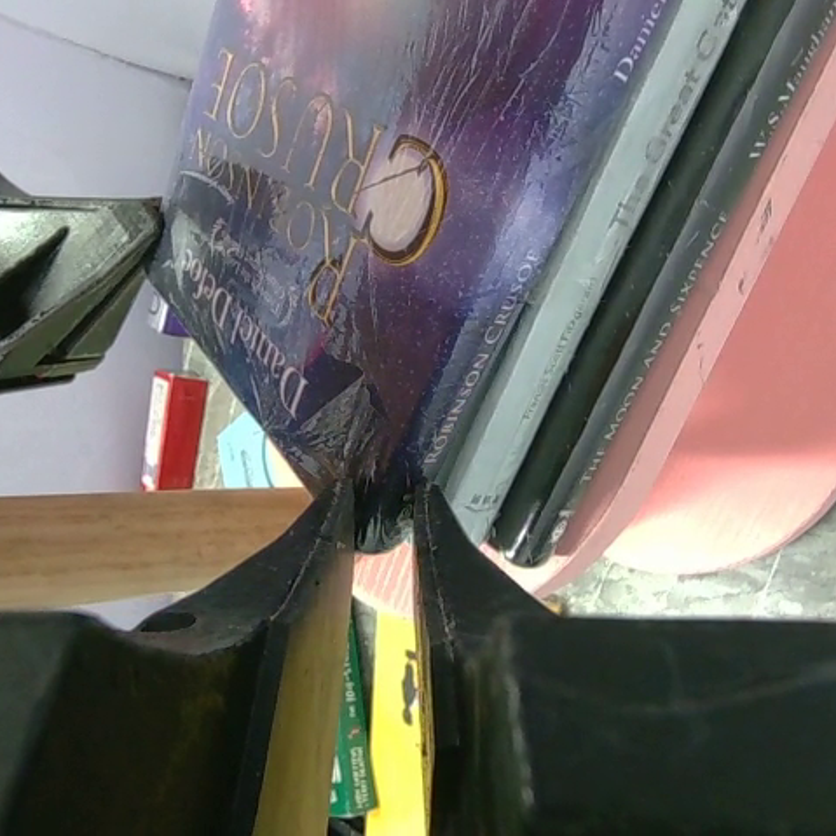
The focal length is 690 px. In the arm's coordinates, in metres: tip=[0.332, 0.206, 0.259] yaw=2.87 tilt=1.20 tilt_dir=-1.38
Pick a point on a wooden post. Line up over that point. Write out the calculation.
Wooden post: pixel (44, 540)
Where the gripper would land: (785, 494)
Error right in the image ≈ -0.069 m
Error up in the image ≈ -0.011 m
Image right, in the arm's axes = (cos(yaw), sin(yaw)) = (cos(2.87), sin(2.87)) = (-0.963, 0.268)
Image up, in the arm's axes = (-sin(yaw), cos(yaw)) = (-0.268, -0.963)
Move = error right * image right + error up * image up = -0.069 * (-0.963, 0.268) + (-0.011) * (-0.268, -0.963) = (0.069, -0.008) m
New position = tip + move = (0.332, 0.206) + (0.069, -0.008) = (0.401, 0.198) m
Length of the move = sqrt(0.069^2 + (-0.008)^2) = 0.069 m
Lined up already (within 0.02 m)? 0.069 >= 0.02, so no
